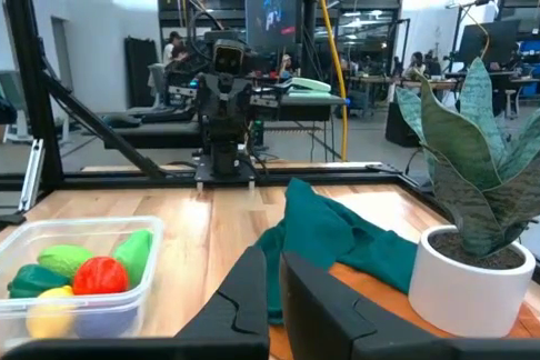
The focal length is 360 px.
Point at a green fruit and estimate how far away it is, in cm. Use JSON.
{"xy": [62, 257], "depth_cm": 39.4}
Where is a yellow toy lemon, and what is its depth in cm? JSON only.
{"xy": [50, 318], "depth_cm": 30.0}
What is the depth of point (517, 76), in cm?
402.8
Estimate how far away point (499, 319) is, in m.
0.332
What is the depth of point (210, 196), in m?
0.718
